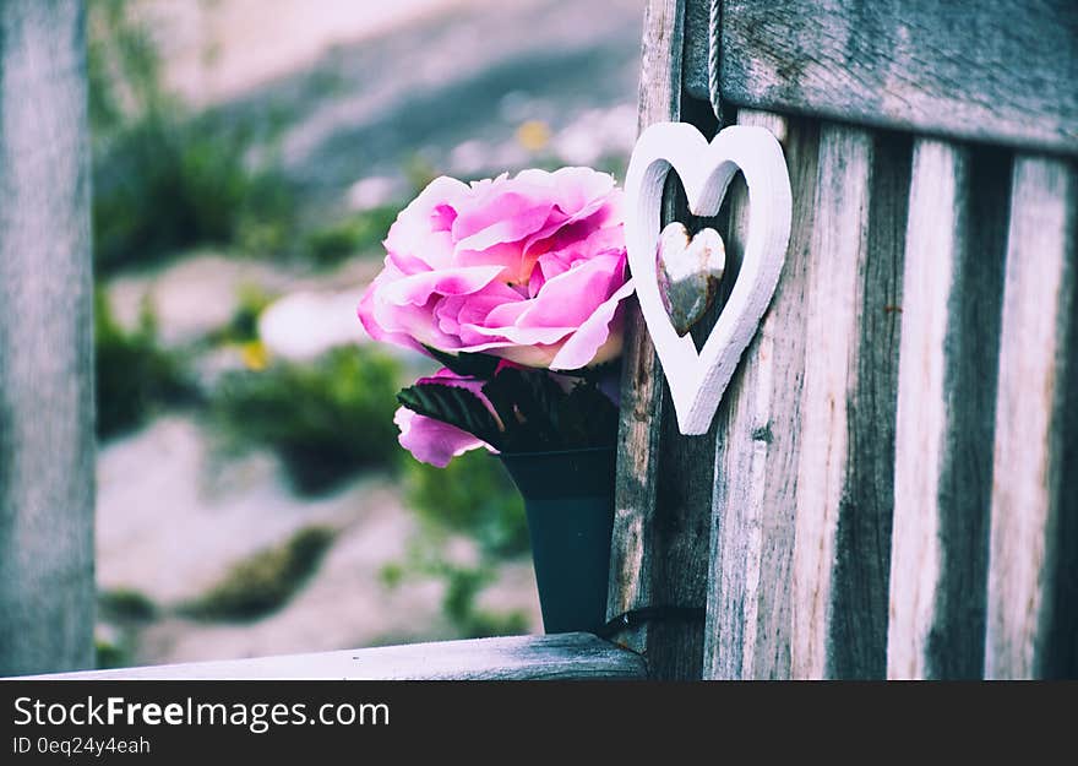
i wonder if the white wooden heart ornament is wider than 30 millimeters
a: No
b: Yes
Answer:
b: Yes
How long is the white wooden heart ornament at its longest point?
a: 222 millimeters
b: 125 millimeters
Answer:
b: 125 millimeters
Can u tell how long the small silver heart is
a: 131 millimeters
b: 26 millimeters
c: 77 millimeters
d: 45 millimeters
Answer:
d: 45 millimeters
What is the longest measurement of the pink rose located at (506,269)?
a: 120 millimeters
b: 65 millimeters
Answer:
a: 120 millimeters
